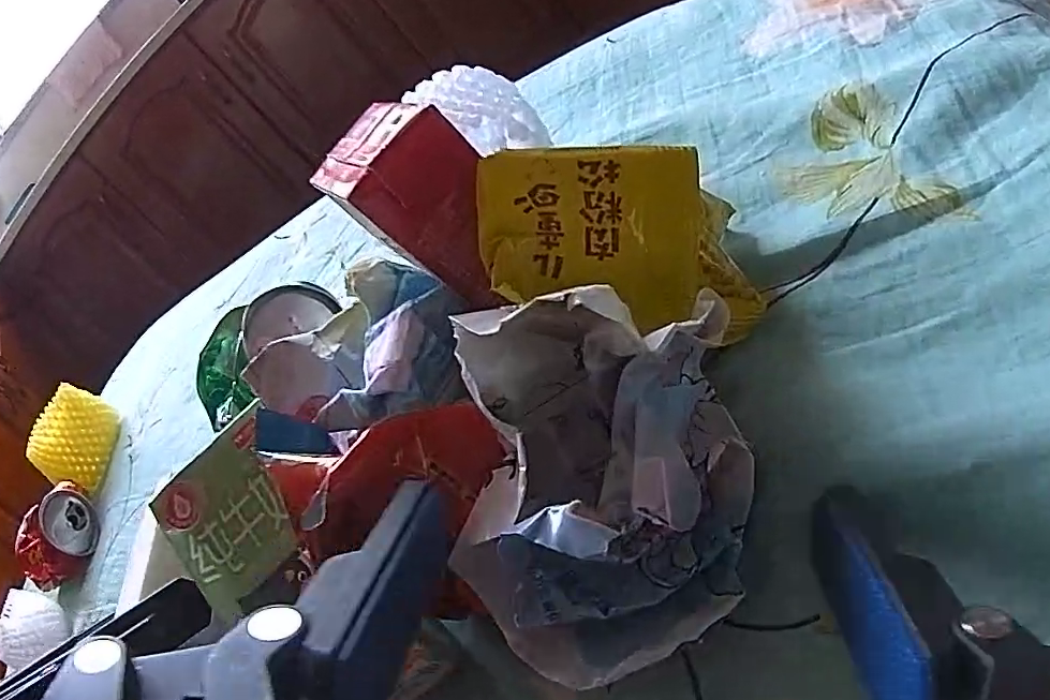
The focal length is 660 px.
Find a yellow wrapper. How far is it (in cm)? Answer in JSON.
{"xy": [595, 216], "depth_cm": 14.3}
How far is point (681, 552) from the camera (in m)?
0.112
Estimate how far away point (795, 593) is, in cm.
11.4
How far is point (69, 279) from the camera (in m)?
1.160
